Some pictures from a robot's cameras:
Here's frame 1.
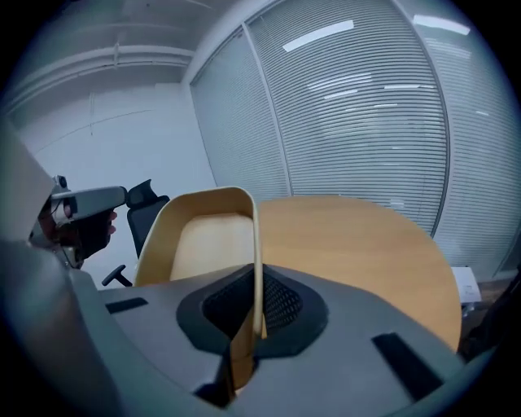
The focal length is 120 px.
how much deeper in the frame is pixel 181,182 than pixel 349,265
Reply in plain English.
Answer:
Seen from the camera, pixel 181,182 lies further off than pixel 349,265 by about 116.9 centimeters.
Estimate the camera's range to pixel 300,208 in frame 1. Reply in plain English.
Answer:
The distance between the camera and pixel 300,208 in frame 1 comes out to 63.6 centimeters.
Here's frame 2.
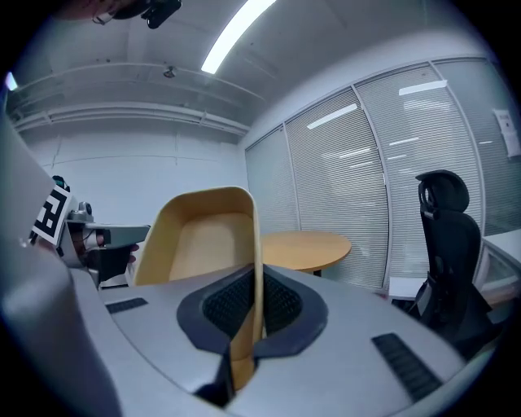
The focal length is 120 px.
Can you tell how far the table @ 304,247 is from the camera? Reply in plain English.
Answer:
In this image, the depth of the table @ 304,247 is roughly 89.8 centimeters.
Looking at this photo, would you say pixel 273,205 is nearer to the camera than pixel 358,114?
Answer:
no
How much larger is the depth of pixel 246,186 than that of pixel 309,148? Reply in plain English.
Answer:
Measured from the camera, pixel 246,186 sits behind pixel 309,148 by 108.2 centimeters.
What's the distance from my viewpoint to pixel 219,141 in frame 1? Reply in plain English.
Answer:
Pixel 219,141 in frame 1 is at a depth of 126.9 centimeters.
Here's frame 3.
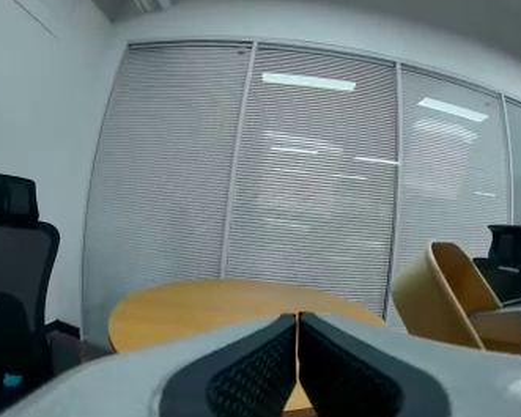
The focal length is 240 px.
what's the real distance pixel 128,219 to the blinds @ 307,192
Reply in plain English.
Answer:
A string stretched from pixel 128,219 to the blinds @ 307,192 would measure 124.0 centimeters.
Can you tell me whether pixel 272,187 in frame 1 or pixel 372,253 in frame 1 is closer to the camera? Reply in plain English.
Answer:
In the comparison between pixel 272,187 in frame 1 and pixel 372,253 in frame 1, the closer to the camera is pixel 372,253 in frame 1.
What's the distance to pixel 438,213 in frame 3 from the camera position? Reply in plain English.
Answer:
The camera sees pixel 438,213 in frame 3 at a depth of 139.0 centimeters.
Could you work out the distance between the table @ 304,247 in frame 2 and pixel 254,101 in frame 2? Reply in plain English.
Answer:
The actual distance between the table @ 304,247 in frame 2 and pixel 254,101 in frame 2 is close to 290.9 centimeters.
